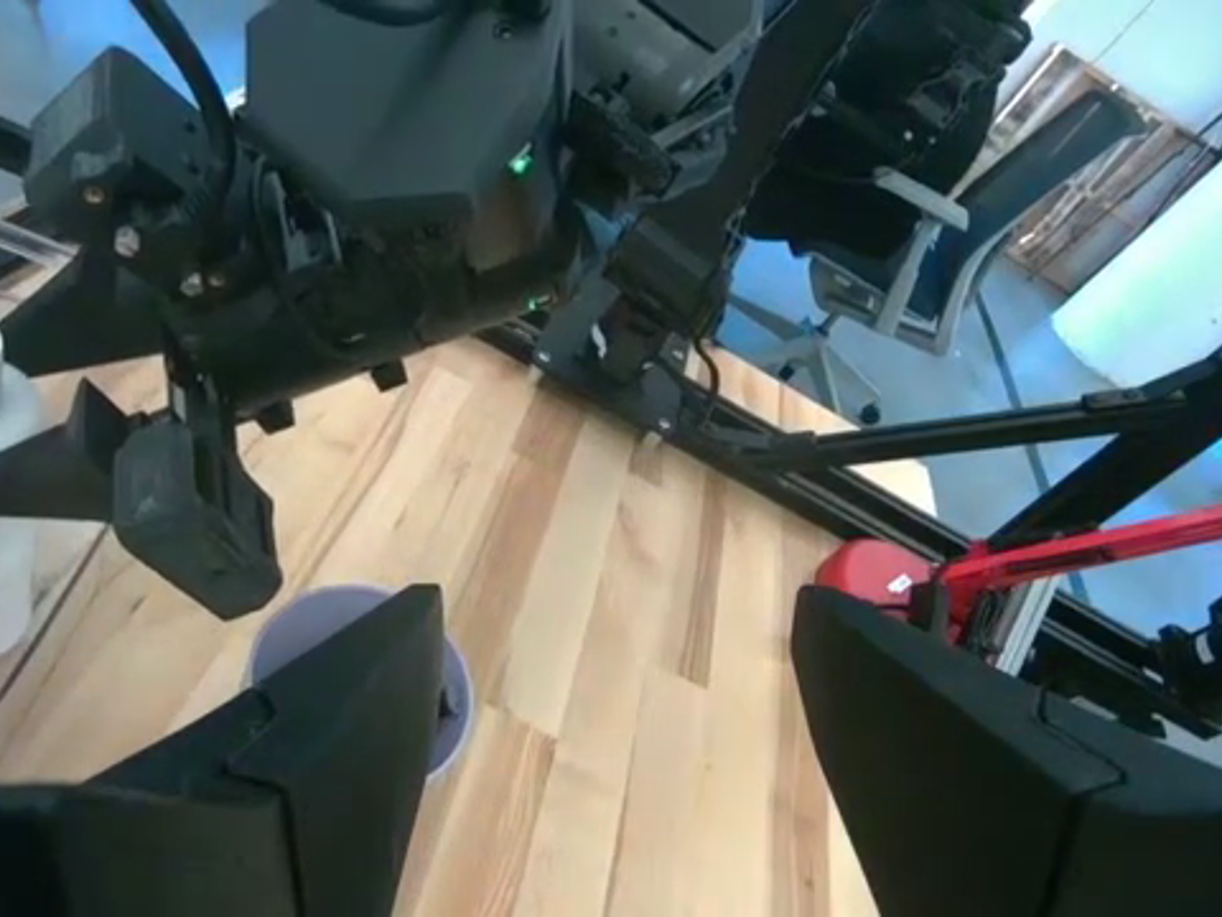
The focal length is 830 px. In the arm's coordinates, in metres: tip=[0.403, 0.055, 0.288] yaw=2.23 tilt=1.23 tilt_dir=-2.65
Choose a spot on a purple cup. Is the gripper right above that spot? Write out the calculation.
Purple cup: pixel (319, 612)
Going straight down, the gripper lands: below the image
Gap right in the image ≈ -0.027 m
Gap up in the image ≈ 0.113 m
Image right, in the arm's axes = (cos(yaw), sin(yaw)) = (cos(2.23), sin(2.23)) = (-0.612, 0.790)
Image up, in the arm's axes = (-sin(yaw), cos(yaw)) = (-0.790, -0.612)
Move = gap right * image right + gap up * image up = -0.027 * (-0.612, 0.790) + 0.113 * (-0.790, -0.612) = (-0.073, -0.090) m
Goal = tip + move = (0.403, 0.055) + (-0.073, -0.090) = (0.330, -0.035) m
Distance to move = sqrt((-0.073)^2 + (-0.090)^2) = 0.116 m
Lined up (within 0.02 m)? 0.116 >= 0.02, so no
